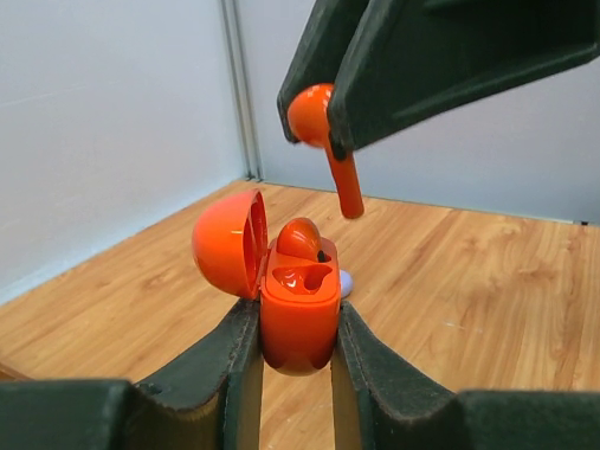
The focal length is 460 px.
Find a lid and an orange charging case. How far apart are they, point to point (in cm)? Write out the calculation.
Lid: pixel (228, 240), depth ≈ 11.0 cm
Orange charging case: pixel (297, 290), depth ≈ 11.3 cm
Difference across the image ≈ 2.0 cm
Depth difference = 11.3 − 11.0 = 0.3 cm
Straight-line distance = √(difference across the image² + depth difference²) = √(2.0² + 0.3²) = 2.0 cm
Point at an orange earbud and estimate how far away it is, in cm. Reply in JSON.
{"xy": [308, 110], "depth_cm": 10.7}
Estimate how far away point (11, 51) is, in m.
0.59
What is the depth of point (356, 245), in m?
0.66
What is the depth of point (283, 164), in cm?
100.2
